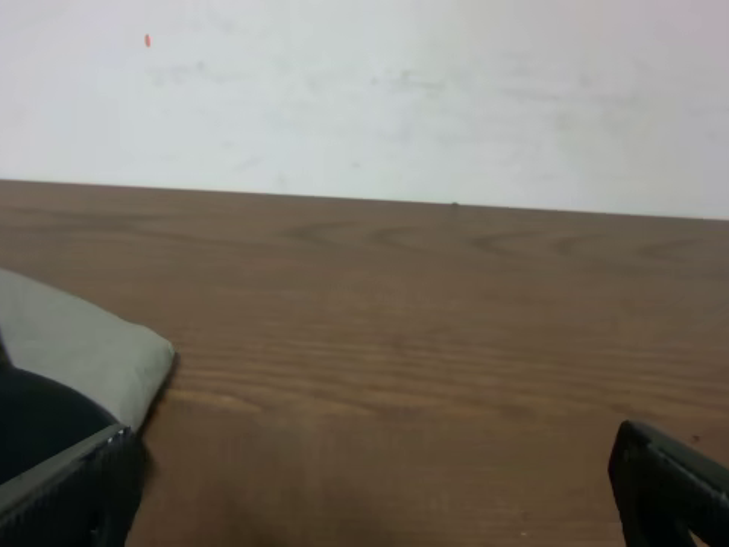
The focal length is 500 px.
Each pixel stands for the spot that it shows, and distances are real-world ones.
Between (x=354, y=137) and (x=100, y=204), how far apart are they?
0.295m

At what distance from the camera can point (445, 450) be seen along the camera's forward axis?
0.302 meters

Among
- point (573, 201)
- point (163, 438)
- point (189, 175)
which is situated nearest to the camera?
point (163, 438)

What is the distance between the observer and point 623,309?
0.453 metres

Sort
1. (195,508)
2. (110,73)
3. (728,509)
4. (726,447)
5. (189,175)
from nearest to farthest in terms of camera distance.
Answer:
(728,509) → (195,508) → (726,447) → (110,73) → (189,175)

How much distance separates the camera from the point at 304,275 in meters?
0.457

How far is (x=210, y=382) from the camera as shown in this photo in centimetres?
33.3

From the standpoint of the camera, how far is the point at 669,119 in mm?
581

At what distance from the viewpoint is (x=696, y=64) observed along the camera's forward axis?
552 mm

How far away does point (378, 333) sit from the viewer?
1.290ft

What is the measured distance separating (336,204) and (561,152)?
0.919ft

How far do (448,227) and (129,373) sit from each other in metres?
0.386

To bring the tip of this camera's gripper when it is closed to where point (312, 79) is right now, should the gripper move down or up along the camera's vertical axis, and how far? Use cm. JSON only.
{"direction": "up", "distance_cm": 24.7}

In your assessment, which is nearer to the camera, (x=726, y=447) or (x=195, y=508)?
(x=195, y=508)

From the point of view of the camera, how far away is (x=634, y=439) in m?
0.087

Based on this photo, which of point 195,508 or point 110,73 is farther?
point 110,73

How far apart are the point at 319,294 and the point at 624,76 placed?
1.410 ft

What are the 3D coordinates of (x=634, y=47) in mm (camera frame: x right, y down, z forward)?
(298, -249, 539)

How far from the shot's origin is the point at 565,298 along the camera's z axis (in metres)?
0.460

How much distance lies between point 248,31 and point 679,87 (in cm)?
49.0

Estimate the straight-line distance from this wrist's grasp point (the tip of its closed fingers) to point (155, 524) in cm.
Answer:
20.6

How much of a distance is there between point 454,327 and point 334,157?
0.278 m

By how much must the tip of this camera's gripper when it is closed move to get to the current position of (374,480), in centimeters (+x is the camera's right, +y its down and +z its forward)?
(0.6, 8.4, 18.4)

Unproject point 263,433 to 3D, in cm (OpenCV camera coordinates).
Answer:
(-6.2, 9.8, 30.1)

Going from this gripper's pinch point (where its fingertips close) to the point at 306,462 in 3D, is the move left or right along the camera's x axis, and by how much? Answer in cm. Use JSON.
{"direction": "left", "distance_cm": 3.3}

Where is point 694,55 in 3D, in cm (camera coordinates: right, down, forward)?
(37.0, -24.4, 54.6)
